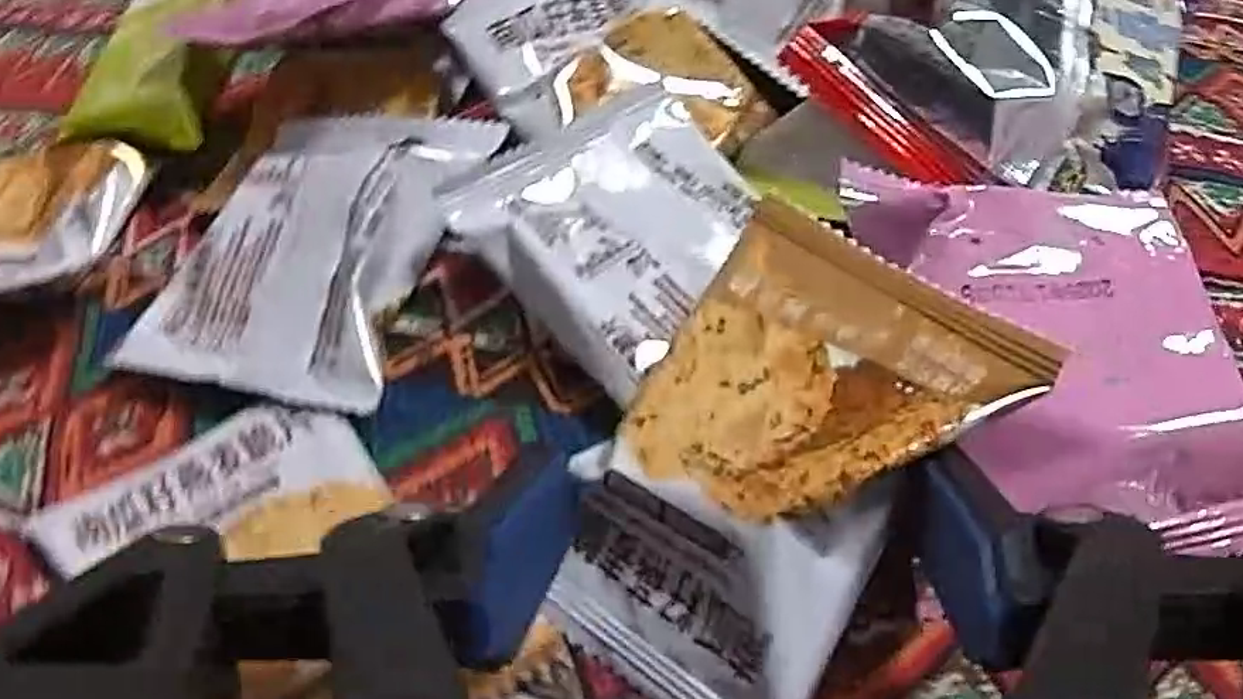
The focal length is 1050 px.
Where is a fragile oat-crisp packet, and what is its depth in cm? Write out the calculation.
Location: (813, 371)
Edges: (778, 517), (904, 273)
Size in pixels = sqrt((904 - 778)**2 + (517 - 273)**2) = 275 px
Physical size ~ 3.7 cm
Depth = focal length * physical size / size in pixels = 1050 * 3.7 / 275 = 14.1 cm
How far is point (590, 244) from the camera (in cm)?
20.0
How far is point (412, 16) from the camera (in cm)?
23.4
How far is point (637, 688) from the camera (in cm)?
14.4
